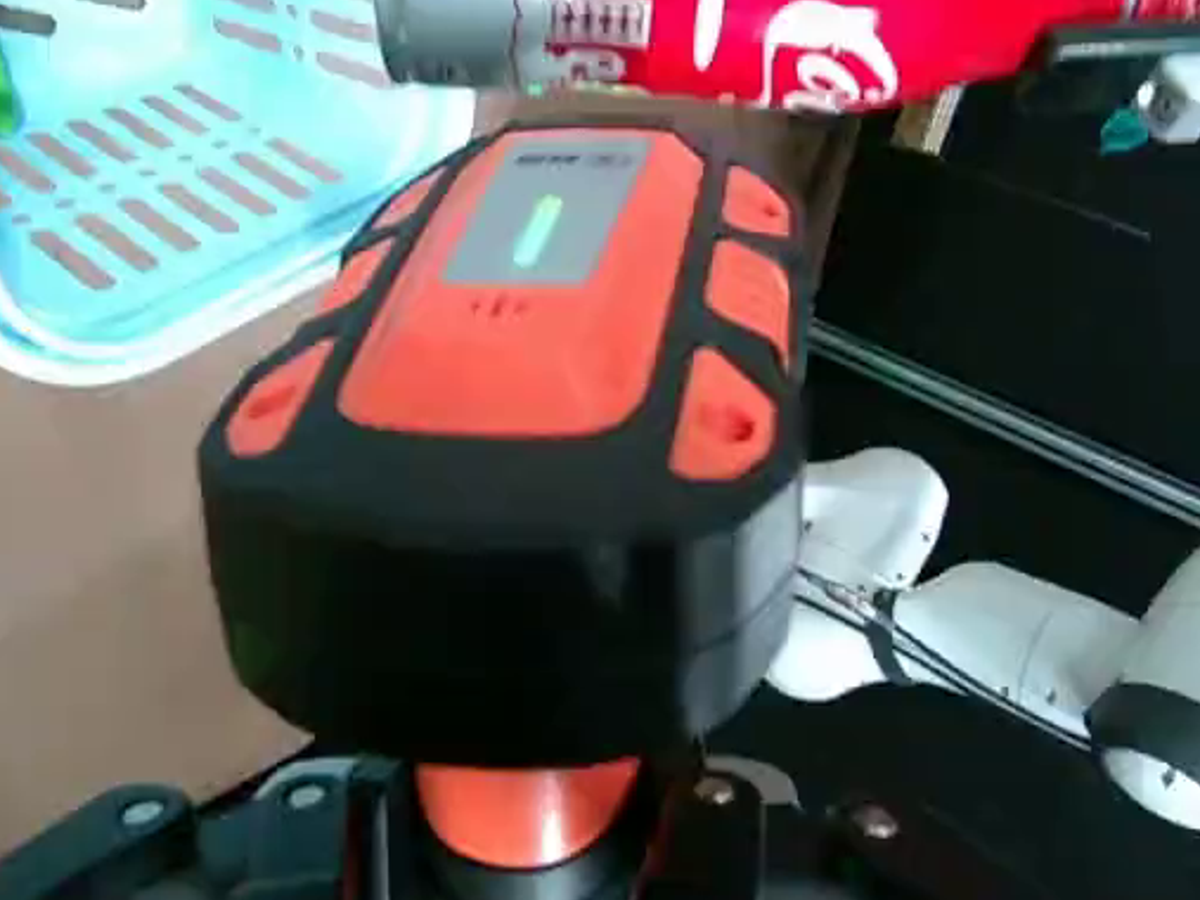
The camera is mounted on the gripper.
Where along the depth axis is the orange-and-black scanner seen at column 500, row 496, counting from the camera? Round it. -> roughly 8 cm
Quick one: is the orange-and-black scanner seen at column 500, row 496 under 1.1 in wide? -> no
